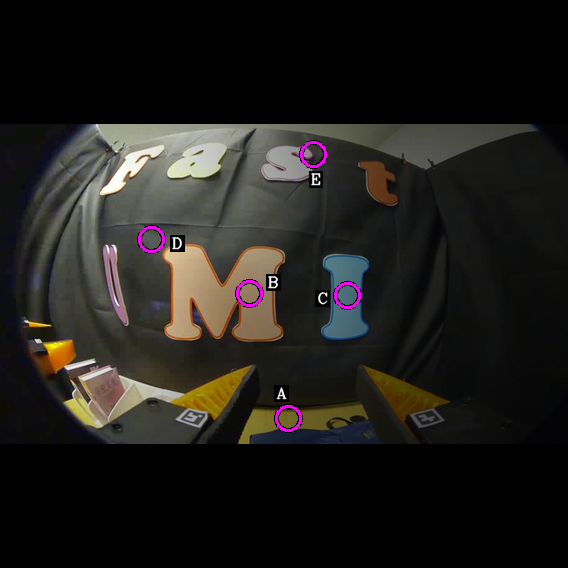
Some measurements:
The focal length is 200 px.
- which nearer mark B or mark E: Mark B.
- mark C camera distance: 56.5 cm.
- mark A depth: 51.3 cm.
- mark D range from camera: 53.7 cm.
